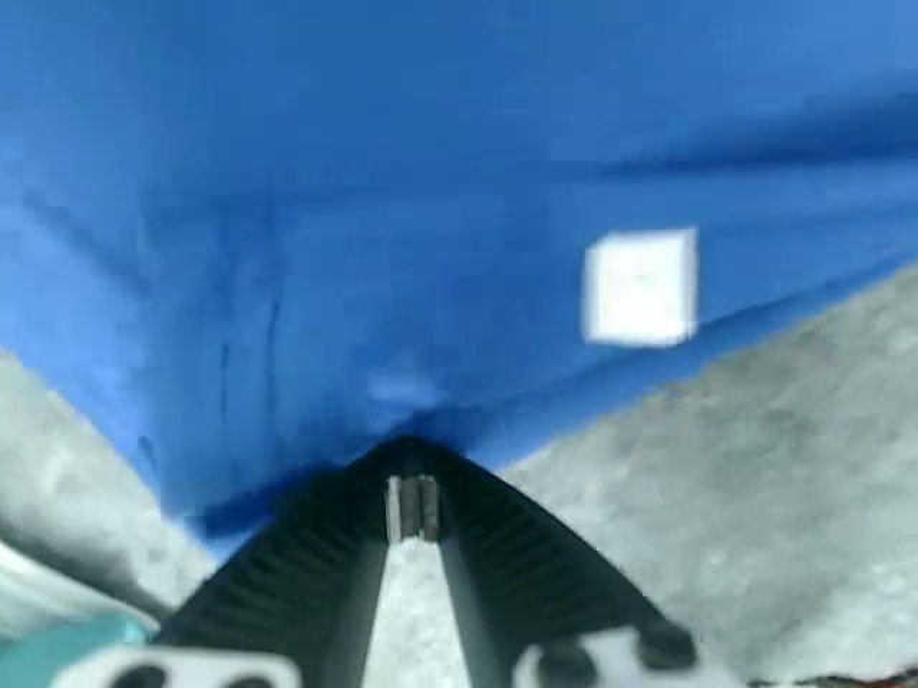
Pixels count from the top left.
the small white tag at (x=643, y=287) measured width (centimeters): 2
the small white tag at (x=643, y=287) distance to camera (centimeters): 12
